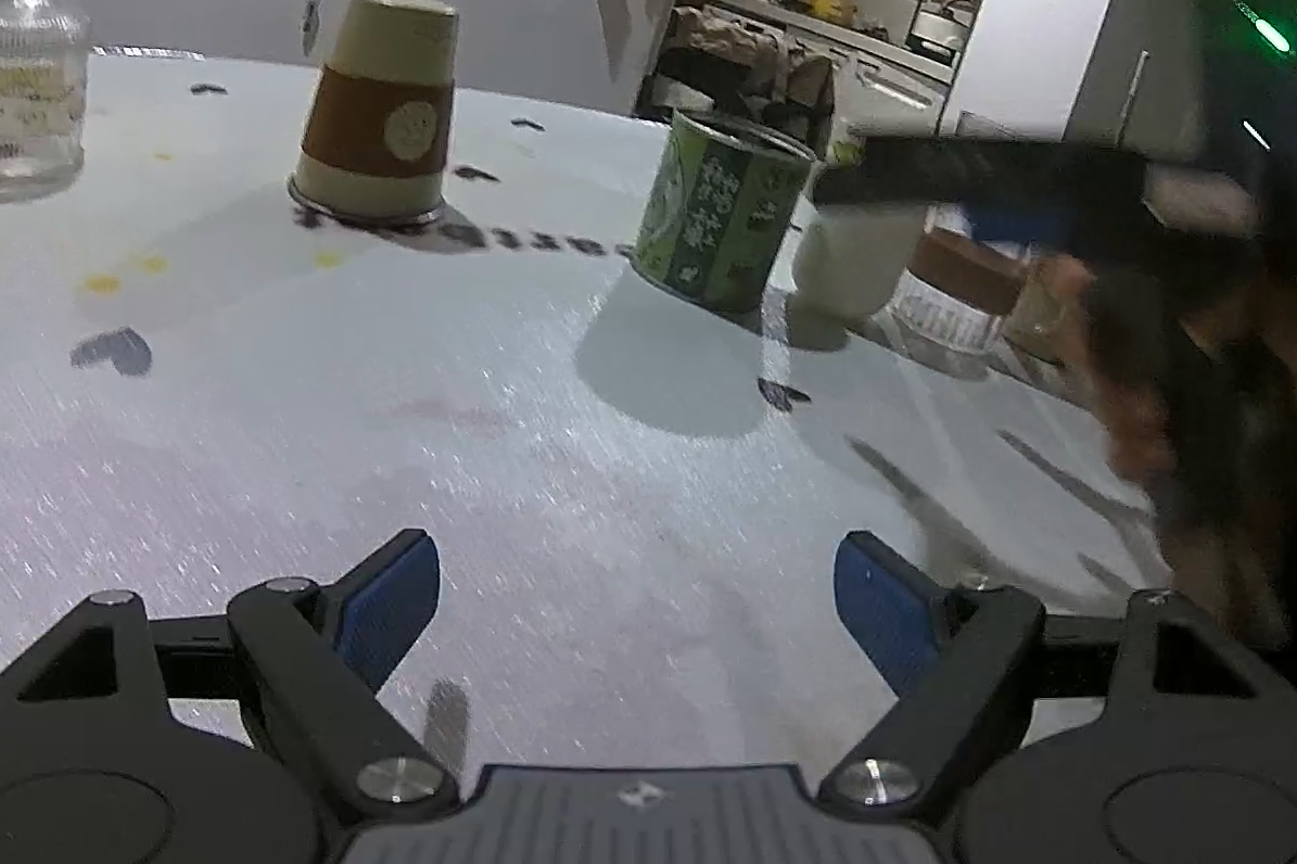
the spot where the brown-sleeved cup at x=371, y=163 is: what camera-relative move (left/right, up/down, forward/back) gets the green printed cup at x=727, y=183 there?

left by 16.3 centimetres, up by 1.0 centimetres and back by 1.2 centimetres

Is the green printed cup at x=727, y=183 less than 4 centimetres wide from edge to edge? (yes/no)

no

